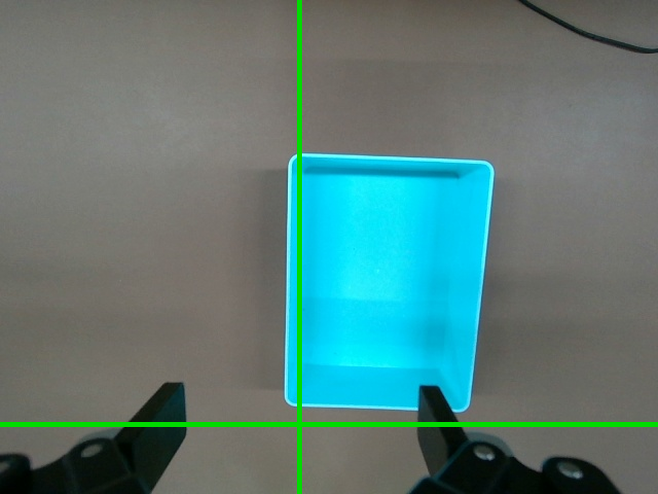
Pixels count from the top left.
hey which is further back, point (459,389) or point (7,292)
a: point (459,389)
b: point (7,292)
b
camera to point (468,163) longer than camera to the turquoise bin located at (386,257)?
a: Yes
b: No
b
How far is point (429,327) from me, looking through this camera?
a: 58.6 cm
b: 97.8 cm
a
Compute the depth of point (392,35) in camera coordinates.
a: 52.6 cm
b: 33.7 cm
a
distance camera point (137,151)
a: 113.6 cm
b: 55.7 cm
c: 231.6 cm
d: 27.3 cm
b
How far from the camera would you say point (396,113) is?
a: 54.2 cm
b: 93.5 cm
a
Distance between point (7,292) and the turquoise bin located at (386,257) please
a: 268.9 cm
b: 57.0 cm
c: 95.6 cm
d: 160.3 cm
b
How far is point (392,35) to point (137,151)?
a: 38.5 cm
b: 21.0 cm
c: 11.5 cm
a
